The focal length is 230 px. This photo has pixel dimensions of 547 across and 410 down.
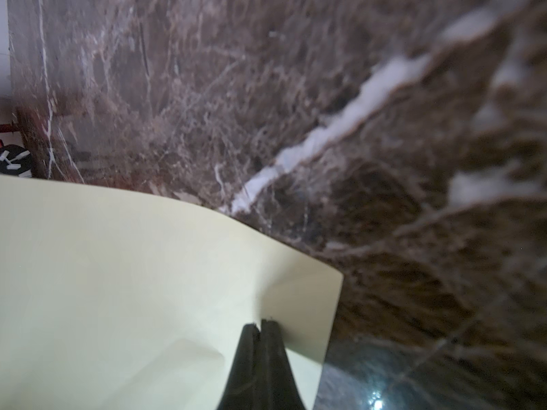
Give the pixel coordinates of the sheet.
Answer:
(111, 284)

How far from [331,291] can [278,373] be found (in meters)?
0.027

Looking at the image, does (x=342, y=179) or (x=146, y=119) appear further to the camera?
(x=146, y=119)

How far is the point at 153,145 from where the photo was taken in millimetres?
106

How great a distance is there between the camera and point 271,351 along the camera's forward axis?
2.99 inches

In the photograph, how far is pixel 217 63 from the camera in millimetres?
69

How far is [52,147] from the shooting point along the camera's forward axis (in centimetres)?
22.0

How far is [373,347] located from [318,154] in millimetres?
55

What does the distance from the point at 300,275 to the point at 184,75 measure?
76 mm

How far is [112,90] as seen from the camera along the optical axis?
0.112m

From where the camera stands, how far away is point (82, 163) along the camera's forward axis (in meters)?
0.173

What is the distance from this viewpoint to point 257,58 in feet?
0.199

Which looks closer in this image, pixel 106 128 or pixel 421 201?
pixel 421 201

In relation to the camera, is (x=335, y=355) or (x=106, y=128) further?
(x=106, y=128)

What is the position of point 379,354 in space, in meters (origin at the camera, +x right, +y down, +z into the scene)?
(0.031, 0.040, 0.069)

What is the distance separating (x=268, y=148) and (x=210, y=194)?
0.118 feet

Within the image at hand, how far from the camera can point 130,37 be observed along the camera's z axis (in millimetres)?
90

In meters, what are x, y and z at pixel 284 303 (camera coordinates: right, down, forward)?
(0.004, 0.034, 0.086)
